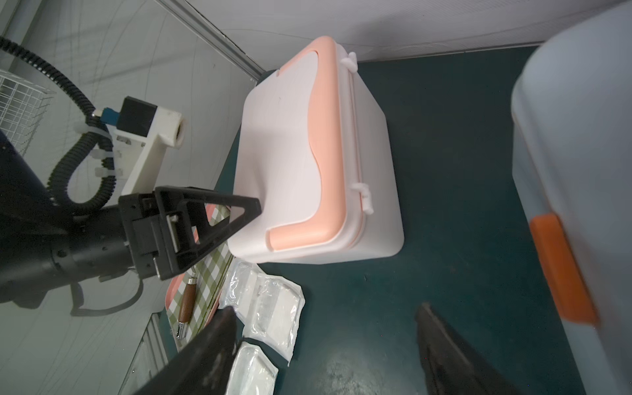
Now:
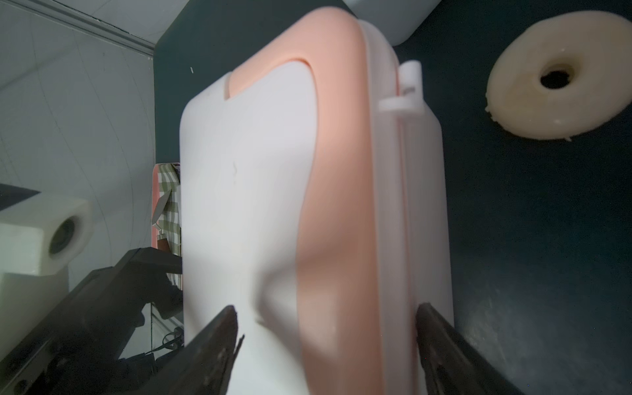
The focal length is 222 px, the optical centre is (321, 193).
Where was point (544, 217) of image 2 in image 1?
out of view
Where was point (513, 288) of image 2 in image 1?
out of view
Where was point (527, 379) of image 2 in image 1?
out of view
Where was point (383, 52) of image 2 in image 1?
moved
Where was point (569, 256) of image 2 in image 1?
out of view
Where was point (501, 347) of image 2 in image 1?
out of view
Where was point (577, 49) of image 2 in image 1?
out of view
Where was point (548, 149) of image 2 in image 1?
out of view
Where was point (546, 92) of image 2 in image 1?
out of view
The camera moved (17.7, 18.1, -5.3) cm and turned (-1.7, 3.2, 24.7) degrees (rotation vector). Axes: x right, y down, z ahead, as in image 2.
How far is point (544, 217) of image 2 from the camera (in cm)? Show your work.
In image 1: out of view, so can't triangulate
Depth ≈ 15.7 cm
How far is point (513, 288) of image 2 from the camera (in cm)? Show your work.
In image 1: out of view, so can't triangulate
Depth ≈ 16.7 cm
